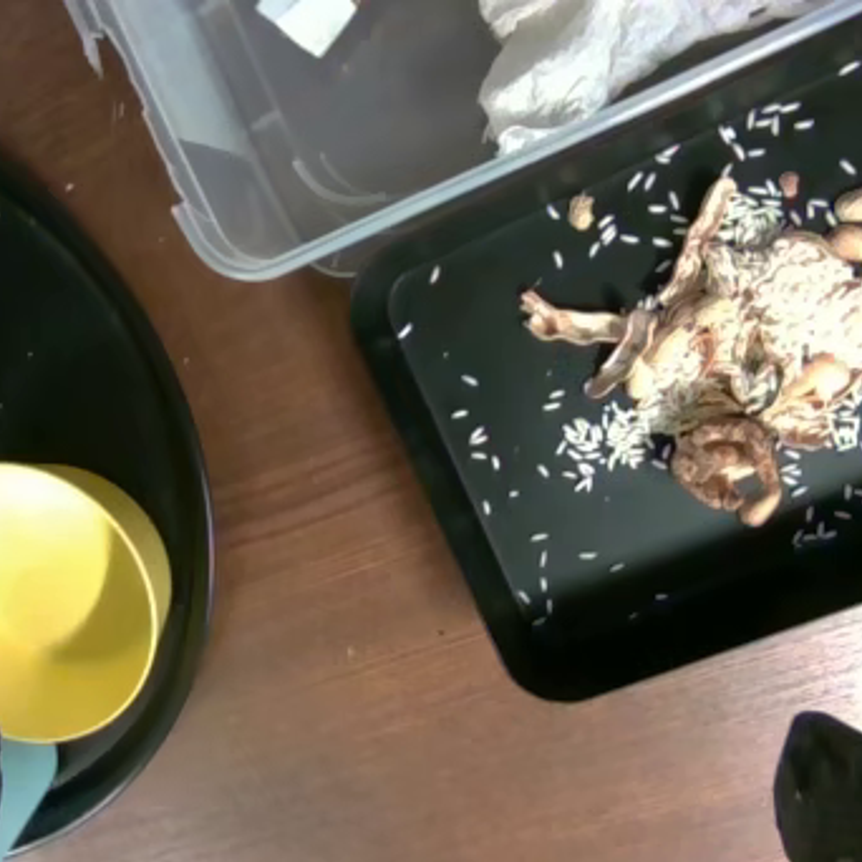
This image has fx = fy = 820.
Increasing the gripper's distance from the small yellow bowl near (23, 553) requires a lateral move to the right.
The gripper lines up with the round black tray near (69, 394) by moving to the left.
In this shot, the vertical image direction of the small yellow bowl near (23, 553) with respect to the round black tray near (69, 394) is down.
